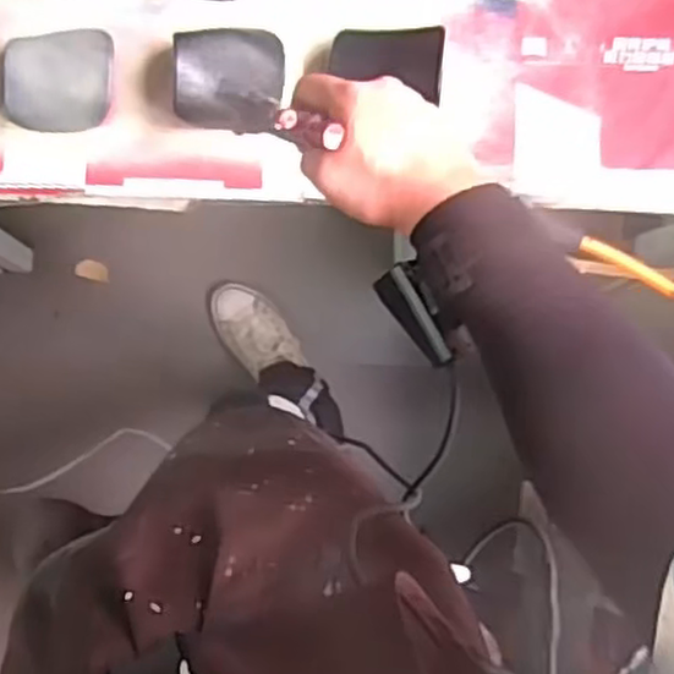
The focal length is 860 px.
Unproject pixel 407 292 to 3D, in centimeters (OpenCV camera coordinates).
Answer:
(4.1, -2.7, 54.1)

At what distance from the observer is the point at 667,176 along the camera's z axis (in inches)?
31.72

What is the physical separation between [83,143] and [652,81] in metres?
0.51

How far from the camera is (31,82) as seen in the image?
2.255 ft

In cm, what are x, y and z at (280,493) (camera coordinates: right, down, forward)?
(-3.8, 10.0, 54.5)

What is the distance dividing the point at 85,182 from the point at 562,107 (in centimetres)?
42.5

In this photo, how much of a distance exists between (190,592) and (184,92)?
424 millimetres

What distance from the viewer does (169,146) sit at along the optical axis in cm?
73.9

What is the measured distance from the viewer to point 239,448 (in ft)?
2.18

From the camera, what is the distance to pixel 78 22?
2.427ft

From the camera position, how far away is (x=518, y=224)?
0.48m

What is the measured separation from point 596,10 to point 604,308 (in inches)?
17.85

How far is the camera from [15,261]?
1450 mm

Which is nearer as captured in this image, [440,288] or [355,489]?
[440,288]

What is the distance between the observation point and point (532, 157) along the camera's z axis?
78.6cm

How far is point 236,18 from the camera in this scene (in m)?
0.75

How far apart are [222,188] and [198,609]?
0.41 metres

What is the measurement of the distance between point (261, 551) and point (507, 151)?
46.3cm

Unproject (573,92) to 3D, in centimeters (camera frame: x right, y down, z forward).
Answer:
(20.4, -21.6, 80.2)
